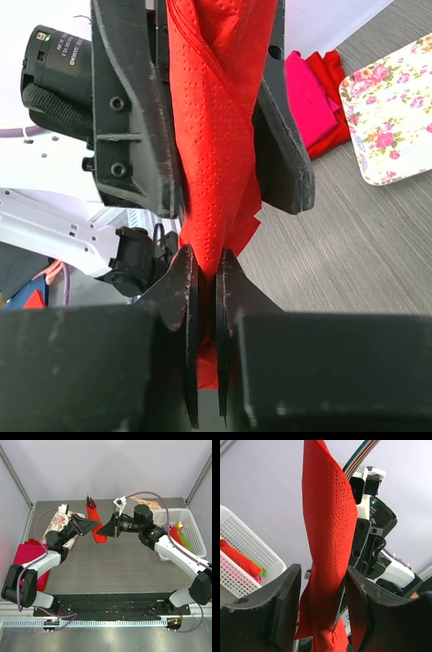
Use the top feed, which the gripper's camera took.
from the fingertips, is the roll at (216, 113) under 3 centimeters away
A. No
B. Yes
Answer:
A.
